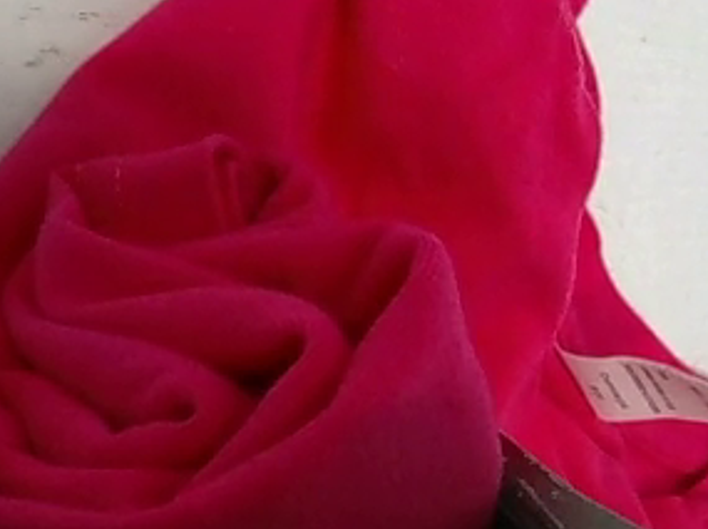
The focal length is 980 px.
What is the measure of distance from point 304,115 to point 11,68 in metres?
0.046

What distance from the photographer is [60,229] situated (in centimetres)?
12.3

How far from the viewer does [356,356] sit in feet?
0.349

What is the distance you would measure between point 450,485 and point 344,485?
0.015 metres

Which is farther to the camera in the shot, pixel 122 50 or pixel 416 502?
pixel 122 50

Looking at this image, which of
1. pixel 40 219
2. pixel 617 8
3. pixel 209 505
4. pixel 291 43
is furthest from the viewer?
pixel 617 8

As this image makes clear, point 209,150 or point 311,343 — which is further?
point 209,150

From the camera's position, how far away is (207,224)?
0.135 meters

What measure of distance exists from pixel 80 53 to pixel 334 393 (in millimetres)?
75

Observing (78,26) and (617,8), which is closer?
(78,26)

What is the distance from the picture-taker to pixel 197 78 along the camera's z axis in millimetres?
145

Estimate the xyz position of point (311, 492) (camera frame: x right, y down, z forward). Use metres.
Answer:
(-0.004, 0.023, 0.097)

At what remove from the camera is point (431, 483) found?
0.106 meters

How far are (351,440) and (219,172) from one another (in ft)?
0.174

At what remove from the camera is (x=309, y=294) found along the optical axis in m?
0.121

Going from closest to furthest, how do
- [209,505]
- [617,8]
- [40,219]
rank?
[209,505]
[40,219]
[617,8]

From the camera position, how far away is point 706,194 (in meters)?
0.280

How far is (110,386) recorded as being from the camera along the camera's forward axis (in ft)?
0.356

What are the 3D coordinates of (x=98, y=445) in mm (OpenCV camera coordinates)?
(-28, 20, 104)

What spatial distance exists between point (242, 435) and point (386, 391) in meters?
0.016

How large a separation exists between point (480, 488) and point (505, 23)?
0.092 m

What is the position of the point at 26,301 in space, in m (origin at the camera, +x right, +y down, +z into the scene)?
(-0.042, 0.005, 0.122)

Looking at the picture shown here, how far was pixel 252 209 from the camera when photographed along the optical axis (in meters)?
0.142
